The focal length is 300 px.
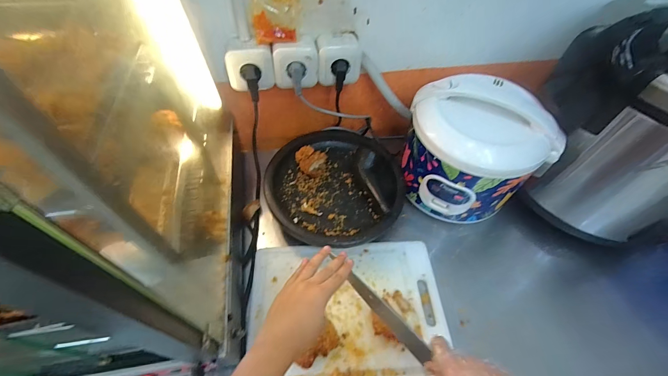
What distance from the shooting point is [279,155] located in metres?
0.671

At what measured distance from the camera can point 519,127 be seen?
0.540 m

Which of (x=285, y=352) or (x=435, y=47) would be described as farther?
(x=435, y=47)

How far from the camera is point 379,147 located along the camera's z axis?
71.6 cm

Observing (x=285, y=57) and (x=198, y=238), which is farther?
(x=285, y=57)

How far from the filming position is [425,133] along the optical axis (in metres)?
0.549

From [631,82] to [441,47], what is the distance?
318 millimetres

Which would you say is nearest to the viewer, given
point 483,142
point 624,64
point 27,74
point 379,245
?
point 27,74

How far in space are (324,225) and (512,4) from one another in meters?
0.551

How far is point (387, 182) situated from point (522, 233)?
0.358 meters

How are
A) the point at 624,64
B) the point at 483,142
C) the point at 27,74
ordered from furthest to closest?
the point at 483,142 > the point at 624,64 > the point at 27,74

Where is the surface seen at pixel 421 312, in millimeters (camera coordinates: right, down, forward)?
(160, 227, 552)

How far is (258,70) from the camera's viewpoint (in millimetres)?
542

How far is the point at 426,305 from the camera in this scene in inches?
22.49

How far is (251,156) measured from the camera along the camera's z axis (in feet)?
2.462

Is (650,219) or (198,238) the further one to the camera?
(650,219)

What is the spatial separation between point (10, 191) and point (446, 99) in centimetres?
58.7

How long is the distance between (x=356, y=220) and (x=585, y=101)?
438 mm

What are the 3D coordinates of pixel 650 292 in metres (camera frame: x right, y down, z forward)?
(0.841, 0.277, 0.805)

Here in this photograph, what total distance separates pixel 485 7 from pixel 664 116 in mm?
332

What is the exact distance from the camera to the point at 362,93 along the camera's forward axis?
2.275ft

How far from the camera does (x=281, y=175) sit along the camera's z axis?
2.174ft

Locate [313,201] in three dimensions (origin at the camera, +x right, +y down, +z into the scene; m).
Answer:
(-0.042, 0.028, 0.639)
